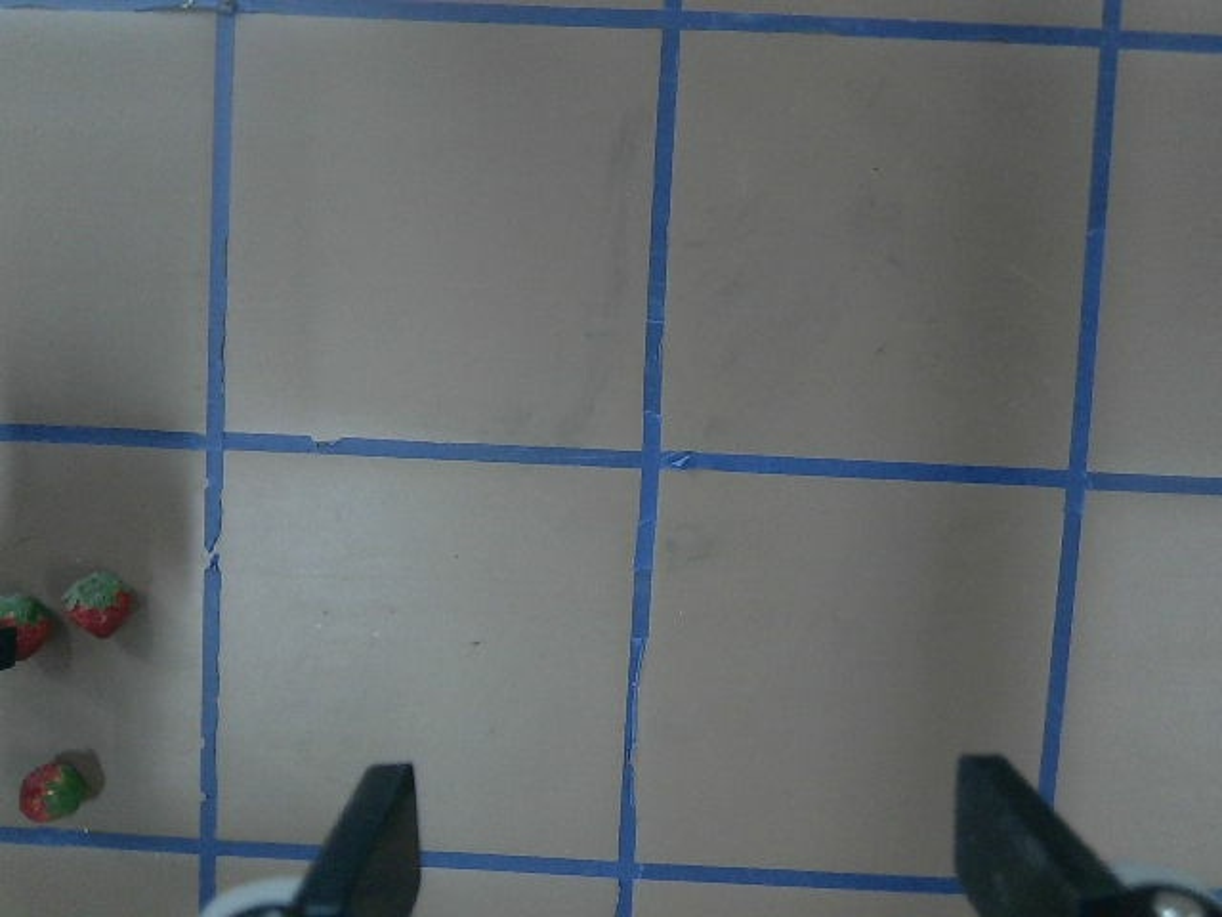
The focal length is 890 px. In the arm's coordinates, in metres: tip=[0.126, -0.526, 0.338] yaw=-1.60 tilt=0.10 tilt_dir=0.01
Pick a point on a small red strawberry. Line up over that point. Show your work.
Small red strawberry: pixel (100, 600)
Spot straight below the gripper: (645, 559)
Error right in the picture: about -0.298 m
Error up in the picture: about -0.015 m
Picture right, in the arm's axes = (cos(yaw), sin(yaw)) = (cos(-1.60), sin(-1.60)) = (-0.029, -1.000)
Picture up, in the arm's axes = (-sin(yaw), cos(yaw)) = (1.000, -0.029)
Move = error right * picture right + error up * picture up = -0.298 * (-0.029, -1.000) + (-0.015) * (1.000, -0.029) = (-0.006, 0.298) m
Target = tip + move = (0.126, -0.526) + (-0.006, 0.298) = (0.120, -0.228) m
Length of the move = sqrt((-0.006)^2 + 0.298^2) = 0.298 m
Lined up to begin with (within 0.02 m)? 0.298 >= 0.02, so no
